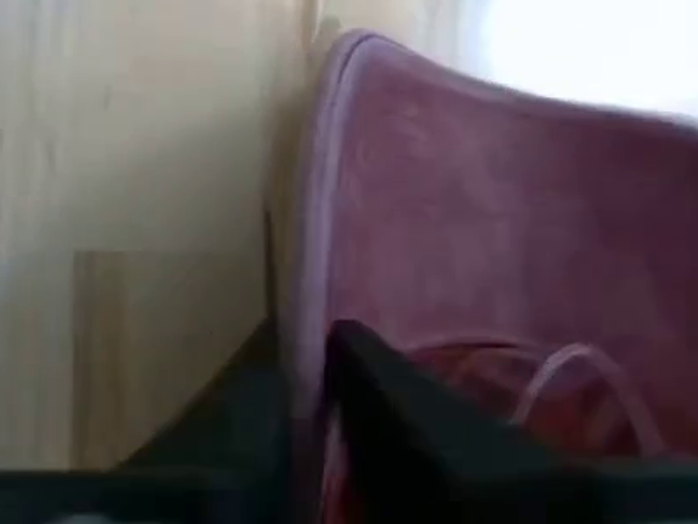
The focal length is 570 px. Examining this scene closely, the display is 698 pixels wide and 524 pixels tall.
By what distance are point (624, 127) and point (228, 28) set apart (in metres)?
0.110

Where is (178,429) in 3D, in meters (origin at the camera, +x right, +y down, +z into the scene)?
(-0.020, 0.019, 0.064)

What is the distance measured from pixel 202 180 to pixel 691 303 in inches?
5.12

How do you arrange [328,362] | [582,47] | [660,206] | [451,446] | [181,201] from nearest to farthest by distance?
1. [451,446]
2. [328,362]
3. [181,201]
4. [660,206]
5. [582,47]

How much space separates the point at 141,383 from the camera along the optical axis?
4.69 inches

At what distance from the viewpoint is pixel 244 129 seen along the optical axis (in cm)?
13.8

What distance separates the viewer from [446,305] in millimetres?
144

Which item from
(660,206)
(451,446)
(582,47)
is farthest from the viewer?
(582,47)

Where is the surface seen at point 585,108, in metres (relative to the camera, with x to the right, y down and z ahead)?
(0.065, -0.043, 0.167)

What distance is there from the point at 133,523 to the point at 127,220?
0.098 m

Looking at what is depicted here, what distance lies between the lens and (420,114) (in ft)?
0.481

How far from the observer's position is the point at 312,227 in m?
0.112

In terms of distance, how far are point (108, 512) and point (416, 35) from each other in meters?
0.160

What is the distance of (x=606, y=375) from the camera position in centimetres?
15.6

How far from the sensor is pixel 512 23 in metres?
0.187

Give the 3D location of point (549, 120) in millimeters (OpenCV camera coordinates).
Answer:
(54, -39, 163)

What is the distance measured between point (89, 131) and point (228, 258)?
43 mm

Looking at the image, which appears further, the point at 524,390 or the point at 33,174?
the point at 524,390

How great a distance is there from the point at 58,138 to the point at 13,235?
0.078 ft

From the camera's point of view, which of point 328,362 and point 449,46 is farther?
point 449,46

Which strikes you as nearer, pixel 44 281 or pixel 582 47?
pixel 44 281

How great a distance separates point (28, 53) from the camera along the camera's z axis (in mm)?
115

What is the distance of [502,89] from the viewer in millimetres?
162
